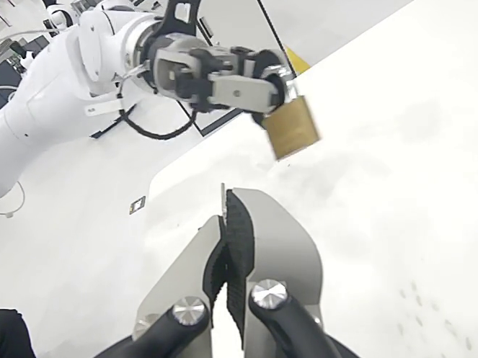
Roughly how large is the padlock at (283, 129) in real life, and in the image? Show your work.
Real span ≈ 3.4 cm
Edges: (268, 137), (311, 116)
Span in pixels = sqrt((311 - 268)^2 + (137 - 116)^2) = 48 px
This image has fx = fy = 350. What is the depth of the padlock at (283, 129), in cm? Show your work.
Depth = focal length * real span / span in pixels = 350 * 3.4 / 48 = 24.8 cm
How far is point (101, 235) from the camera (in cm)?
249.3
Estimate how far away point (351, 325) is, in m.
0.267
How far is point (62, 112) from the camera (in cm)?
39.2
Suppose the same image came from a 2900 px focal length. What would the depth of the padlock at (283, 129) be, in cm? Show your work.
Depth = focal length * real span / span in pixels = 2900 * 3.4 / 48 = 205.4 cm
